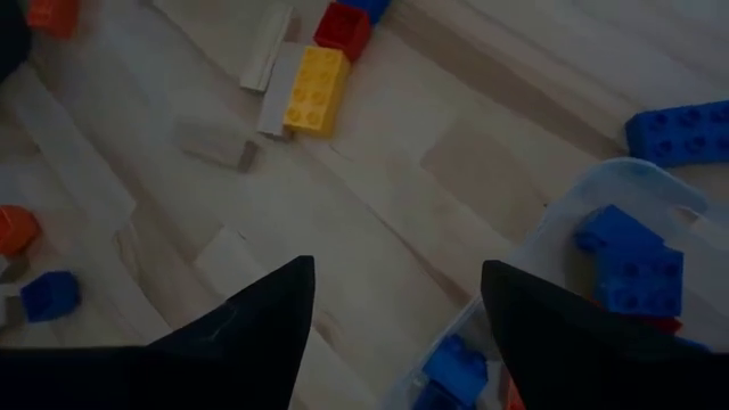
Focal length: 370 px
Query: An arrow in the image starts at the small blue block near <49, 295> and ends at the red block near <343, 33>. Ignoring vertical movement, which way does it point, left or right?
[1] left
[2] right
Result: [2] right
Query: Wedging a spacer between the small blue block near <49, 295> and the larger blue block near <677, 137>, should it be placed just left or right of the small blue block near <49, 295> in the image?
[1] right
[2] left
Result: [1] right
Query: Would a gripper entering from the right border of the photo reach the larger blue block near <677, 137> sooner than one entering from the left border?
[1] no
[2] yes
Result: [2] yes
